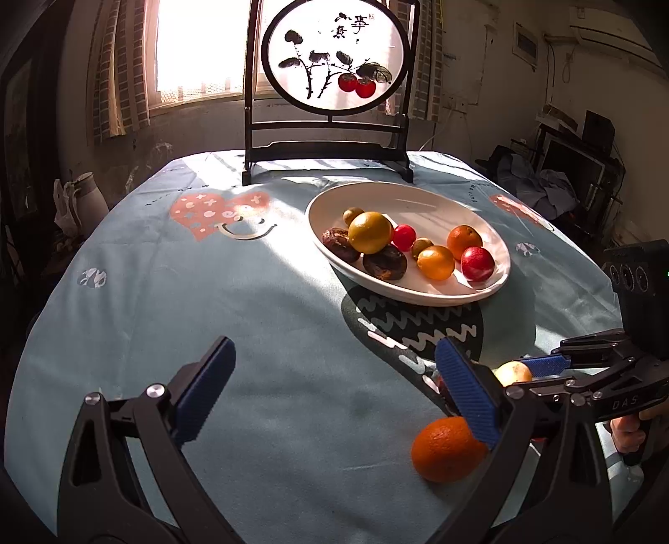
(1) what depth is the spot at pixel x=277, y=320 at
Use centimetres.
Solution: It's about 20.9 centimetres away.
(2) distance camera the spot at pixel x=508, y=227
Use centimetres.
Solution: Its depth is about 36.9 centimetres.
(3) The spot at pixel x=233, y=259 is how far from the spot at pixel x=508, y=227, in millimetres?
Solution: Best guess: 428 millimetres.
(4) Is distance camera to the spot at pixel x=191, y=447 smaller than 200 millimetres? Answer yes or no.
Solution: Yes
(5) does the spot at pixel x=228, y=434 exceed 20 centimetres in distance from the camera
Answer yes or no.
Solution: No
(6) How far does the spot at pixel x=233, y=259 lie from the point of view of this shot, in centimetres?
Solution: I'd say 26.4 centimetres.
